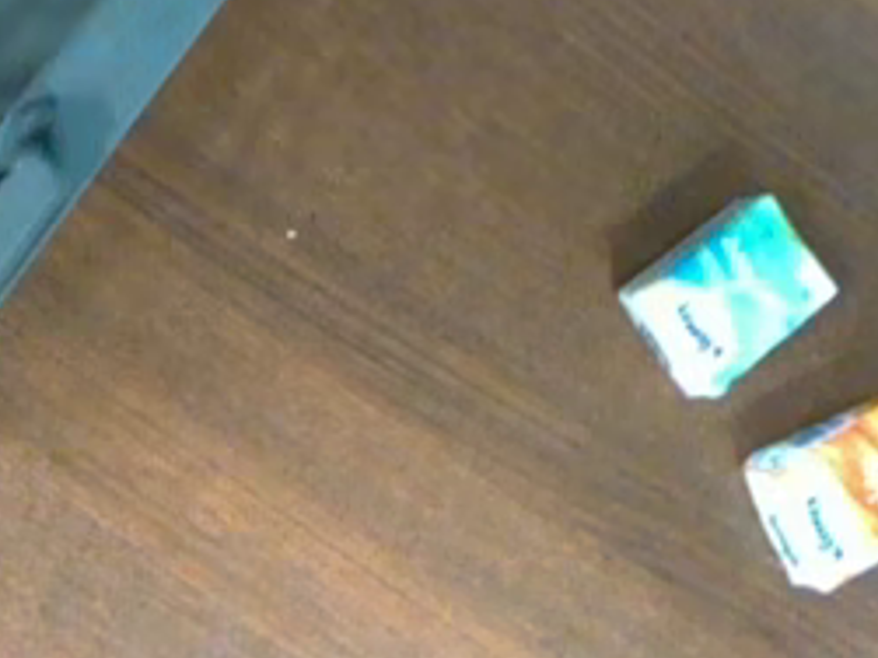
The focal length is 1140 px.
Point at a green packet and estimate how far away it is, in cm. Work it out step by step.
Pixel: (739, 285)
Edge pixels: (658, 352), (803, 242)
Span in pixels = sqrt((803 - 658)**2 + (352 - 242)**2) = 182 px
Real span ~ 7.7 cm
Distance from the camera = focal length * real span / span in pixels = 1140 * 7.7 / 182 = 48.2 cm
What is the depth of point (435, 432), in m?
0.460
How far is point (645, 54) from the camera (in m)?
0.506
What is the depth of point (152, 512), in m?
0.436
